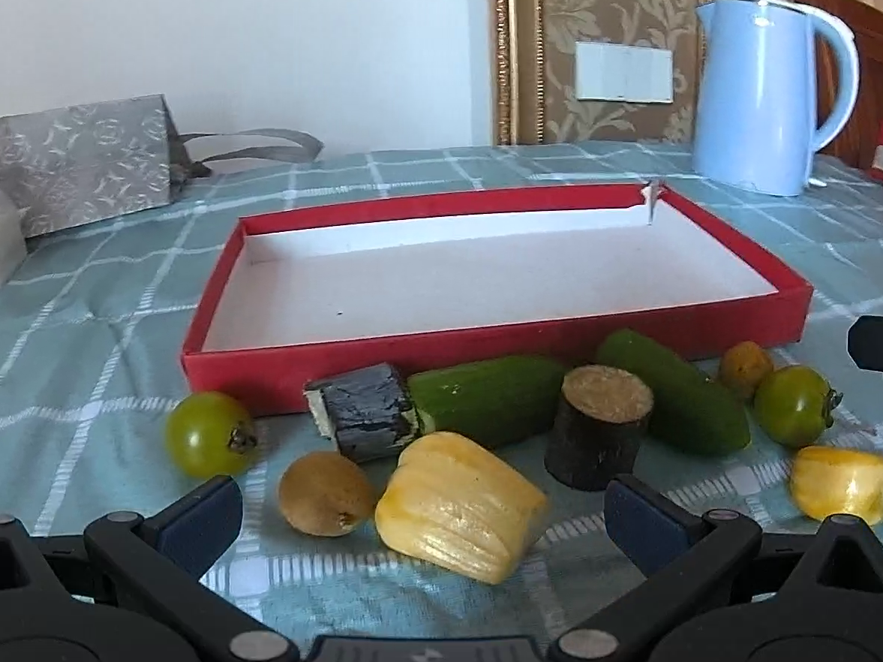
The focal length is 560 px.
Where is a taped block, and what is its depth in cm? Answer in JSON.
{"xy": [367, 420], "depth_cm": 19.5}
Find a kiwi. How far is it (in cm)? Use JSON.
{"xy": [326, 494], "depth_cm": 16.9}
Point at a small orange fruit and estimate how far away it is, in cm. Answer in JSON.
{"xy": [744, 364], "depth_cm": 22.3}
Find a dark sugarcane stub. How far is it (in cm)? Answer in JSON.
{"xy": [598, 426], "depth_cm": 17.9}
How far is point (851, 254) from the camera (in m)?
0.385
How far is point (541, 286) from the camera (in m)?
0.328
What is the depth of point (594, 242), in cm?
38.4
